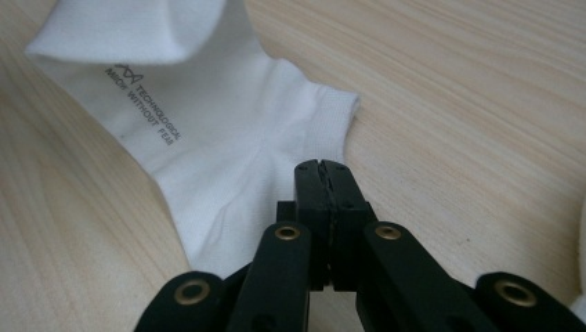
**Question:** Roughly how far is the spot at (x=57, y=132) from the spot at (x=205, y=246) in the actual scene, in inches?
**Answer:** About 4.0 inches

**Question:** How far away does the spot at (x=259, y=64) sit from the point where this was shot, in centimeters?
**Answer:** About 13.8 centimeters

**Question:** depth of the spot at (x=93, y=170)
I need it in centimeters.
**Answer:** About 12.7 centimeters

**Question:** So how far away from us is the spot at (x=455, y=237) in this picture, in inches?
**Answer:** About 4.3 inches

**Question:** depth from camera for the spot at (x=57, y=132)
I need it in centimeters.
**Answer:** About 13.8 centimeters

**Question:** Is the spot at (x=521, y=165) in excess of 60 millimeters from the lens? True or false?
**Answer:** True

